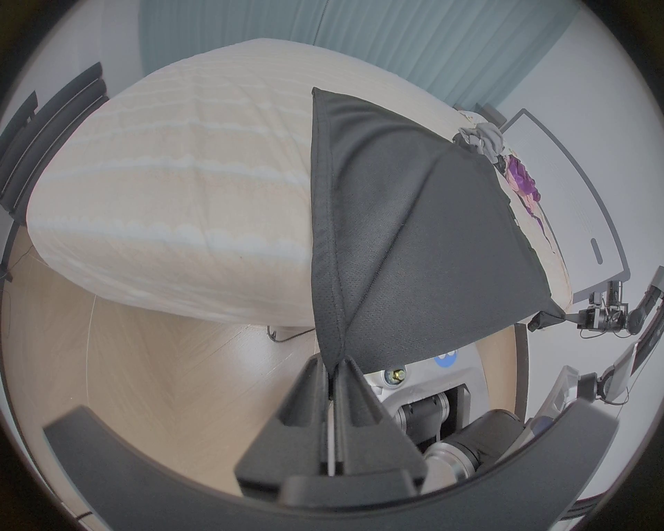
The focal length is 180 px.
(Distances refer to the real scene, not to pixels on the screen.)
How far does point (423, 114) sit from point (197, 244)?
0.69 meters

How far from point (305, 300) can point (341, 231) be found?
0.08 metres

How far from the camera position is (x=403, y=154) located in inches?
8.76

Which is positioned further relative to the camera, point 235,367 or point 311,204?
point 235,367

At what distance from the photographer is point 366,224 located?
160mm

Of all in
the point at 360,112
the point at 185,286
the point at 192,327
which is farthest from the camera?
the point at 192,327

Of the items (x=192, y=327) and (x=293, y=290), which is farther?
(x=192, y=327)

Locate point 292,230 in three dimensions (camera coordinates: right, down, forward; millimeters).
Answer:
(-32, -30, 149)

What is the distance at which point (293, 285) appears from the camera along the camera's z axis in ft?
0.53

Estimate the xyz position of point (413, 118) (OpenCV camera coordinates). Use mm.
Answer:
(221, -393, 370)

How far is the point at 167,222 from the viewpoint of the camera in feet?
0.39

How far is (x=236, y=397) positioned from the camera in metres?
0.40

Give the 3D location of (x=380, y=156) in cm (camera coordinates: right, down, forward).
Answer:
(6.4, -14.1, 20.6)

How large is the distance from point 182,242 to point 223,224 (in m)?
0.04

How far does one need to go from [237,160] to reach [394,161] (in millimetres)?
188

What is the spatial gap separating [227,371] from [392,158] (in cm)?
61.0

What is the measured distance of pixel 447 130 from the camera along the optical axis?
1.500ft

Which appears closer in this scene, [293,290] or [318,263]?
[318,263]

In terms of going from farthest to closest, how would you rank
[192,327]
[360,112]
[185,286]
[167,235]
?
[192,327] > [360,112] > [185,286] > [167,235]

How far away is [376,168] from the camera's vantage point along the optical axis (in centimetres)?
19.4

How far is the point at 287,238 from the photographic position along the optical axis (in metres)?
0.15

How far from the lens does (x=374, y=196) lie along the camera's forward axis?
0.576 ft

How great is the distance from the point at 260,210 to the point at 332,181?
0.07 m
